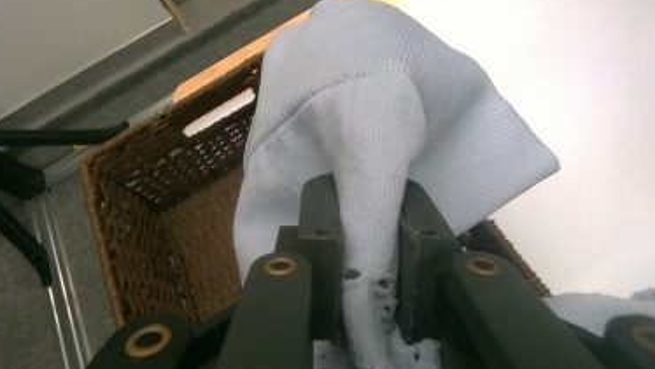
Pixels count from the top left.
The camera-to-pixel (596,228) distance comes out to 346 mm.
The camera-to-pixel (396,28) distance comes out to 108 mm.
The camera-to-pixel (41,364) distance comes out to 982 mm.
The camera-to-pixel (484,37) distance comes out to 455 mm.
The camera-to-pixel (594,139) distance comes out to 381 mm.
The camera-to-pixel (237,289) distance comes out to 373 mm.
